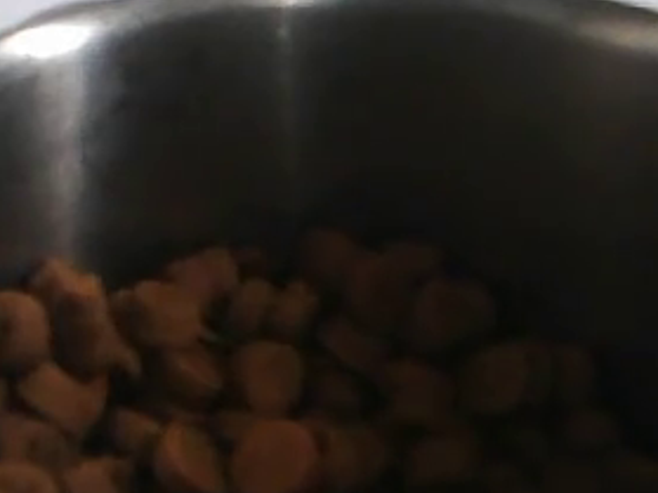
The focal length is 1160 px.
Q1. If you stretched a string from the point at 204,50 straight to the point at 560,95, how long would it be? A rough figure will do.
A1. 0.04 meters

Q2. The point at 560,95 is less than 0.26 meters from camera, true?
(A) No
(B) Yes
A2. (B)

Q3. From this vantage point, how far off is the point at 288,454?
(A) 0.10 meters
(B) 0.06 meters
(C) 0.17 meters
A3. (A)

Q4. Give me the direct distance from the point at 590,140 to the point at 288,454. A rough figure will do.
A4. 0.04 meters

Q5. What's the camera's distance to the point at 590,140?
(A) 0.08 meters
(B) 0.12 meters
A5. (B)

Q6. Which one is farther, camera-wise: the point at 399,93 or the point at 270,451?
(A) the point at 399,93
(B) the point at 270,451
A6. (A)

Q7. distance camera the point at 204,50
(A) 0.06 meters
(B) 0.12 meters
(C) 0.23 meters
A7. (B)

